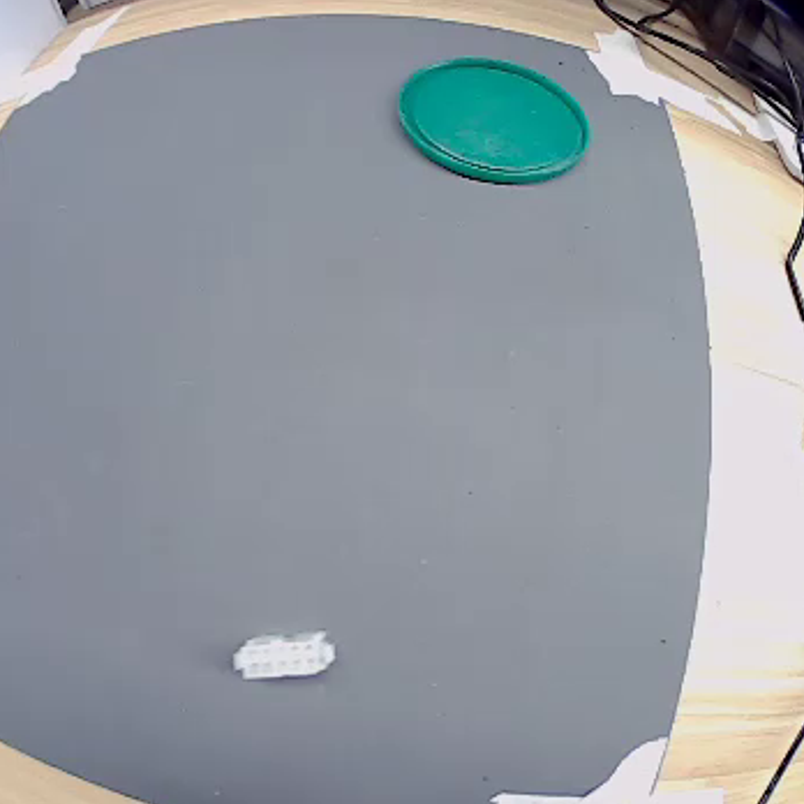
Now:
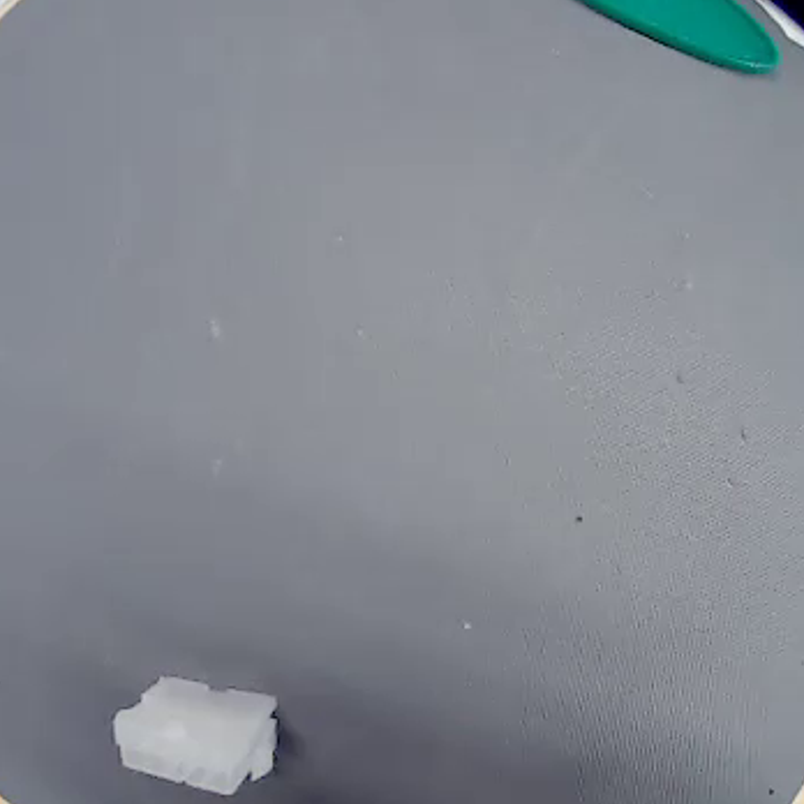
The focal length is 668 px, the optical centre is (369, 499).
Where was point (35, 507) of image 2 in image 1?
[147, 553]
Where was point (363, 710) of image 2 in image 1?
[375, 626]
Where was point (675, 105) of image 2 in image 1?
[498, 236]
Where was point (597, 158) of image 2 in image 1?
[449, 294]
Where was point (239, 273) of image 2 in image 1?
[262, 398]
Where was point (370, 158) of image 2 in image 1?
[323, 321]
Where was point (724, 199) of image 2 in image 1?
[530, 295]
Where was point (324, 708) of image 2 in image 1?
[352, 630]
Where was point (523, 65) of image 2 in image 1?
[401, 238]
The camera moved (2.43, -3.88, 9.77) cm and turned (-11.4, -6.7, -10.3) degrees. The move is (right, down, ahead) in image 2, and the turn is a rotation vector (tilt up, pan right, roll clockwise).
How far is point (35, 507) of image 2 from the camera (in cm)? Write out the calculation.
In image 1: (147, 553)
Lens distortion: too large to triangulate
Depth by eye ≈ 12.9 cm
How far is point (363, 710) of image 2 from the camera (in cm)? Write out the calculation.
In image 1: (375, 626)
Lens distortion: too large to triangulate
Depth by eye ≈ 11.9 cm
